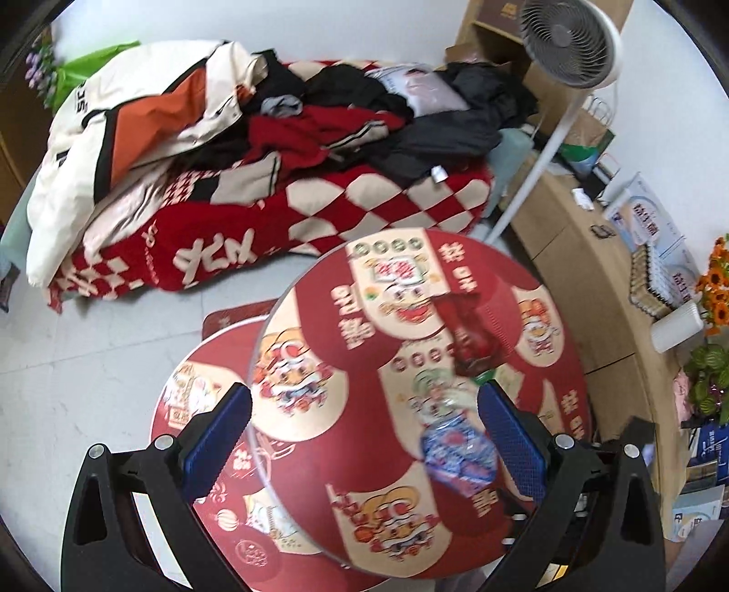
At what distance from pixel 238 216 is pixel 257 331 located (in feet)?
1.189

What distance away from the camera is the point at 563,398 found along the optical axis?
387 mm

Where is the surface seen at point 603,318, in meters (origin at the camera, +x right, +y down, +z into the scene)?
(0.705, 0.047, 0.596)

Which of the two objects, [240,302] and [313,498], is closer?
[313,498]

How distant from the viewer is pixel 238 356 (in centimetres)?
40.2

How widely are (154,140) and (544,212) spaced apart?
1.137m

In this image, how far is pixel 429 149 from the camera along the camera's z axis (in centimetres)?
65.9

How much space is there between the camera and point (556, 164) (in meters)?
0.764

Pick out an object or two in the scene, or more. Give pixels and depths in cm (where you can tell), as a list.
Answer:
- white standing fan (569, 41)
- dark red packet (474, 332): 37.4 cm
- red-and-cream checked blanket (374, 213): 78.6 cm
- light wooden bench (587, 269): 62.7 cm

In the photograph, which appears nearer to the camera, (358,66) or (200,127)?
(200,127)

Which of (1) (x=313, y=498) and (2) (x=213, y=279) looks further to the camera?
(2) (x=213, y=279)

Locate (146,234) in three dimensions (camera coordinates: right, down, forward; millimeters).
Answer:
(-561, -176, 554)

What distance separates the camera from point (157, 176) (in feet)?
1.818

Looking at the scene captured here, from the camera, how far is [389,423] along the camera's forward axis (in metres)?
0.342

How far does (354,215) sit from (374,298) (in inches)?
16.46

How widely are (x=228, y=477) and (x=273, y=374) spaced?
7.18 inches

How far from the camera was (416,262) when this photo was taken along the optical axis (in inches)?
18.11

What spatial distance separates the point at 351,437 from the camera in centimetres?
32.8
